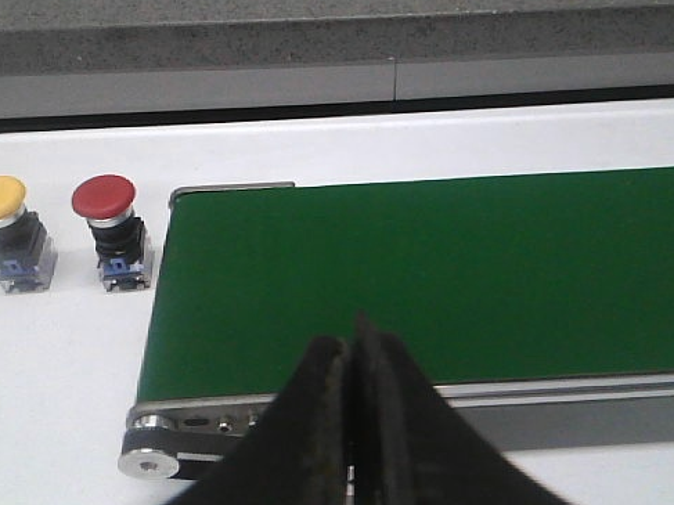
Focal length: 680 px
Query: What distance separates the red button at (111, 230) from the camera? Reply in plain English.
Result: Looks like 43 cm.
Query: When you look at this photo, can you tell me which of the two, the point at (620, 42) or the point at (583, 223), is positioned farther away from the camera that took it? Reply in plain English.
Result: The more distant is the point at (620, 42).
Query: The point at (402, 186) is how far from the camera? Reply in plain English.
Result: Depth: 43 cm.
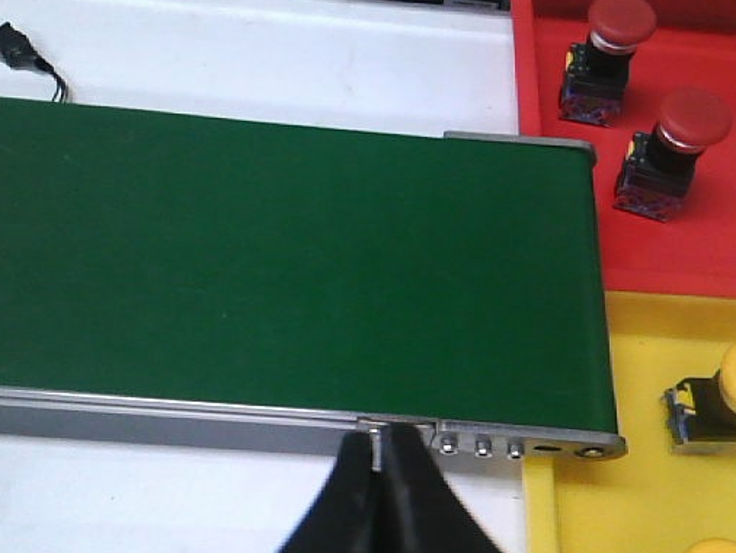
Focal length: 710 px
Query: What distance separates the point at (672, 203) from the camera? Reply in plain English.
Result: Looks like 41 cm.
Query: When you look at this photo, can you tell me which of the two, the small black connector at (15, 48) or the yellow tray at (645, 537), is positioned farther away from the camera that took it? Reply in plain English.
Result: The more distant is the small black connector.
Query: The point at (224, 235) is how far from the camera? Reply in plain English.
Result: Depth: 33 cm.
